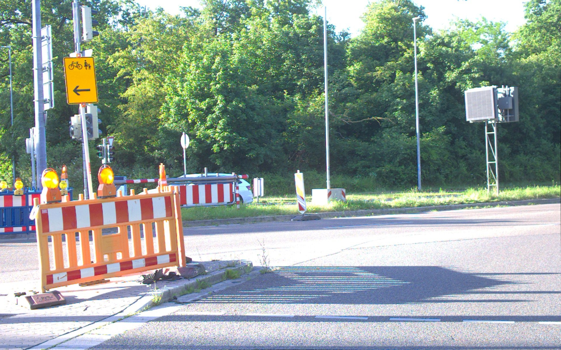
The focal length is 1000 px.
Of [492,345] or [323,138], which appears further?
[323,138]

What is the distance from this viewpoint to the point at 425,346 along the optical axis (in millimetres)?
8399

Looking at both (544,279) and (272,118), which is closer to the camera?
(544,279)

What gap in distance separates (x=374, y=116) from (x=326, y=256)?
56.8m

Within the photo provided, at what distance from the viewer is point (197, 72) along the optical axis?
57162 millimetres

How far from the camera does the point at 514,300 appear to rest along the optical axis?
11.0 meters

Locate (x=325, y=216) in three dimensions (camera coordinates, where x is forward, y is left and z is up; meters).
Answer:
(27.31, -1.28, -1.23)

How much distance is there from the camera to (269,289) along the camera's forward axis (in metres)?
11.9

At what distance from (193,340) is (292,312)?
1.78 m

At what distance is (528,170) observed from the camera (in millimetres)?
64733

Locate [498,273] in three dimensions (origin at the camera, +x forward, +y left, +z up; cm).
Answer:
(1352, -296, -137)

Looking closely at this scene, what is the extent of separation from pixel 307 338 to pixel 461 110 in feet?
187

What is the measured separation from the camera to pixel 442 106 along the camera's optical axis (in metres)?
62.4

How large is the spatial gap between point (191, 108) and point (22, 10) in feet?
71.0

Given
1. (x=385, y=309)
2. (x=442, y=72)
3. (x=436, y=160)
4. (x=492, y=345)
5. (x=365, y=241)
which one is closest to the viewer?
(x=492, y=345)

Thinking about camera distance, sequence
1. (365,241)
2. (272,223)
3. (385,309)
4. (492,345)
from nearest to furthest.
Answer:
(492,345) → (385,309) → (365,241) → (272,223)

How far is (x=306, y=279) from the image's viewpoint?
504 inches

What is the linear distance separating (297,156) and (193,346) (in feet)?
172

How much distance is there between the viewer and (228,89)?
54.9m

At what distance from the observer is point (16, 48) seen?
70710 millimetres

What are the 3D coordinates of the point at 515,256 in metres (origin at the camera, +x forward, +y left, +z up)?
(15.90, -3.77, -1.34)

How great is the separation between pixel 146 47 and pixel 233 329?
2127 inches

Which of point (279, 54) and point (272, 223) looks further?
point (279, 54)
